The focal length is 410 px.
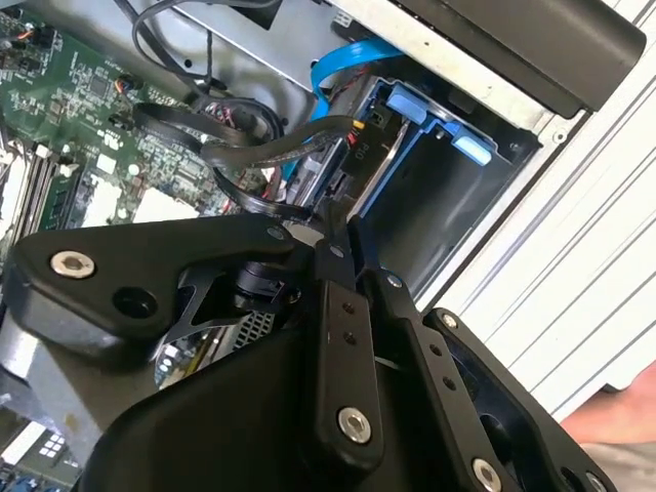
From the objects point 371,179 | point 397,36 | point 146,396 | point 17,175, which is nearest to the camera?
point 146,396

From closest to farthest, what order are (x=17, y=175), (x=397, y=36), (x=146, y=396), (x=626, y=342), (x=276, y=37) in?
(x=146, y=396)
(x=397, y=36)
(x=276, y=37)
(x=17, y=175)
(x=626, y=342)

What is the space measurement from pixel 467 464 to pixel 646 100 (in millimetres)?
339

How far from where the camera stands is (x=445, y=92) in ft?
0.537

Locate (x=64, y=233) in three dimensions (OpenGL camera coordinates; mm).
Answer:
(-50, 2, -76)

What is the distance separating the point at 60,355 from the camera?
67mm

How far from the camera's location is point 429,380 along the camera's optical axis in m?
0.082

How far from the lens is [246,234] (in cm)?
10.6

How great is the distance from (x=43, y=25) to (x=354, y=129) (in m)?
0.264

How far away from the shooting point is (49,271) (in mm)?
68

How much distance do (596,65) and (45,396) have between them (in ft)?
0.604

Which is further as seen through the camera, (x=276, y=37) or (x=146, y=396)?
(x=276, y=37)

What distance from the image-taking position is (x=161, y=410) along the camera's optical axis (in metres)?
0.061

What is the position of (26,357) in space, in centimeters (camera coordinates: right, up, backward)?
(-5.1, -1.9, -6.9)

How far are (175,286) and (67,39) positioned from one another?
30.6cm

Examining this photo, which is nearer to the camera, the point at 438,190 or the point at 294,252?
the point at 294,252

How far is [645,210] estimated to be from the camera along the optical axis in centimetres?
32.3

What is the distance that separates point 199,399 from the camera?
0.066 meters

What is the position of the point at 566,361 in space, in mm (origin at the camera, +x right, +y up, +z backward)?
(232, -113, -388)

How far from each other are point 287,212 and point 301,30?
0.107 meters

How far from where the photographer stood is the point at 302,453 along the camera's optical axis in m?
0.064

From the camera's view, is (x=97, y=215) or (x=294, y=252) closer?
(x=294, y=252)

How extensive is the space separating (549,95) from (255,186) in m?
0.213
